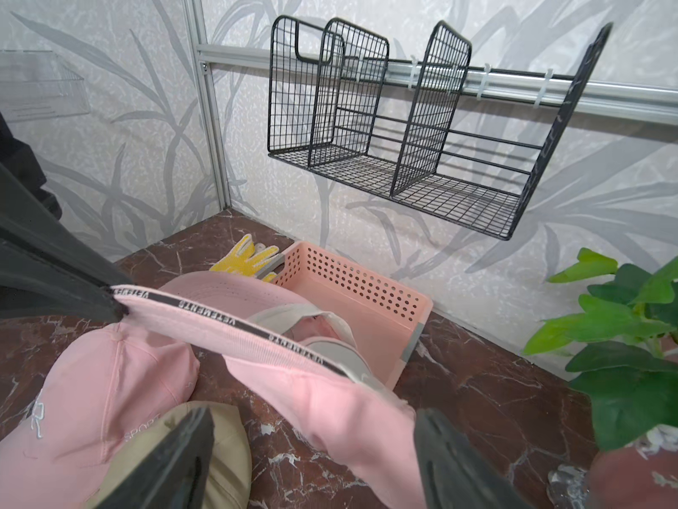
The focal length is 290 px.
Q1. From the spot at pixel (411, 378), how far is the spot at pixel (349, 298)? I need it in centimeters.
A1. approx. 18.7 centimeters

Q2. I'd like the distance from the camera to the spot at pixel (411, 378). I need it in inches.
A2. approx. 19.2 inches

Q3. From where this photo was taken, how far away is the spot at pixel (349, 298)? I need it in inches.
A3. approx. 23.9 inches

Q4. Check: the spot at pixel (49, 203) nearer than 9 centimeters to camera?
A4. nope

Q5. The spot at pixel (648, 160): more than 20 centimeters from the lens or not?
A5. yep

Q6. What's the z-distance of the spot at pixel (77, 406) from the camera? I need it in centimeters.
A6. approx. 30.3 centimeters

